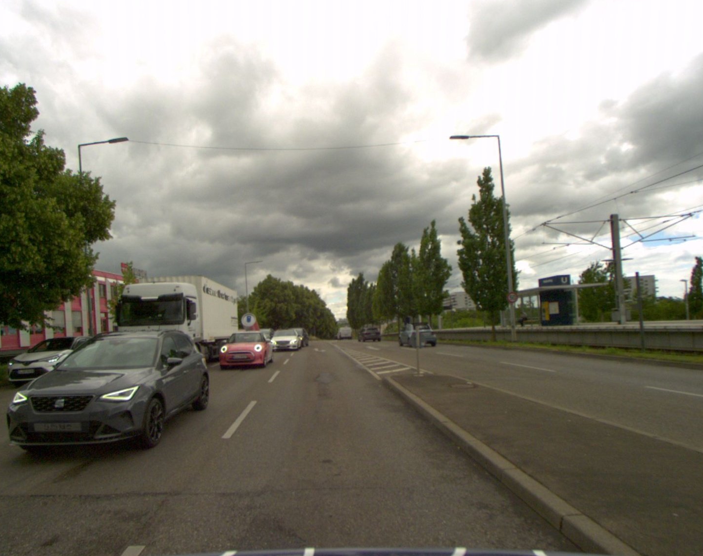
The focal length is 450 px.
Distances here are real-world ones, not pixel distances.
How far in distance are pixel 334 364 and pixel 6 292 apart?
12351 millimetres

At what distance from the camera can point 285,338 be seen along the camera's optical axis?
93.0 feet

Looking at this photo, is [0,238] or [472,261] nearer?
[0,238]

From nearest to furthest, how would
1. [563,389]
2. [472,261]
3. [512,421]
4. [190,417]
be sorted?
[512,421] < [190,417] < [563,389] < [472,261]

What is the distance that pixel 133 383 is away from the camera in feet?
18.2

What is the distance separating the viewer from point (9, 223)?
1397cm

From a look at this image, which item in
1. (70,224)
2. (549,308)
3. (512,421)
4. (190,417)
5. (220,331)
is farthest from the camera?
(549,308)

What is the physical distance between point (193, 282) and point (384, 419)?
12201 mm

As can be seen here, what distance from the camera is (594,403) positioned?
8.68m

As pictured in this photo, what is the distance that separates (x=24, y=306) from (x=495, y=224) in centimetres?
2387

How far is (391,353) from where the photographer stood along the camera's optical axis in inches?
912

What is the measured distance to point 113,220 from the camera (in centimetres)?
1762

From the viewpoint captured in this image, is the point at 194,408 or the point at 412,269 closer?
the point at 194,408

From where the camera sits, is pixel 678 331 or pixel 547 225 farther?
pixel 547 225

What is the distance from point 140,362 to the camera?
7860mm

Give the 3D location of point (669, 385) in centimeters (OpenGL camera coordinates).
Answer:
(707, -246, -1051)

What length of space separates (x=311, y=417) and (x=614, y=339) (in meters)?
22.8

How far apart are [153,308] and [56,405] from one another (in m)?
12.8

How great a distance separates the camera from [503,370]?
14.2m

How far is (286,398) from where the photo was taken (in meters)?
9.75

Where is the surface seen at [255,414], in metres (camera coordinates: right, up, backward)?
(-1.82, -2.56, -8.05)

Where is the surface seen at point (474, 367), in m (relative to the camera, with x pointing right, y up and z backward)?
(4.05, -3.03, -15.11)

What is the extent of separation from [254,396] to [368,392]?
2693mm
